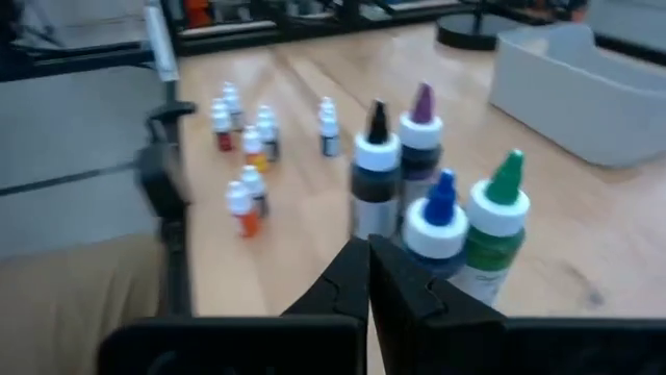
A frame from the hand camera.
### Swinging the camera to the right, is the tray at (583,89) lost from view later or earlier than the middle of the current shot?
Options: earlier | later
later

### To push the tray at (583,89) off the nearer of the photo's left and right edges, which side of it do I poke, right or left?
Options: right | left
left

